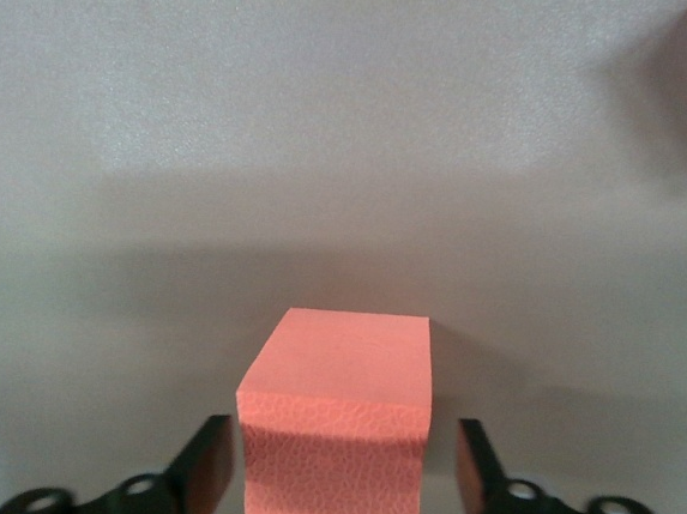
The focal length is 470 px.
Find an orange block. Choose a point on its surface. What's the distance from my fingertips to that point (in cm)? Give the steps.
Where the fingertips would meet: pixel (345, 449), depth ≈ 16.4 cm
Orange block: pixel (337, 430), depth ≈ 13.8 cm
Forward = object depth - fingertip depth = 13.8 - 16.4 = -2.6 cm
Right of the fingertips ≈ -0.1 cm
Down from the fingertips ≈ -1.5 cm
Straight-line distance = sqrt(forward^2 + right^2 + down^2) = sqrt((-2.6)^2 + (-0.1)^2 + (-1.5)^2) = 3.0 cm
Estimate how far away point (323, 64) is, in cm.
16.8
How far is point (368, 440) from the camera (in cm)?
13.8
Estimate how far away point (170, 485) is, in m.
0.12
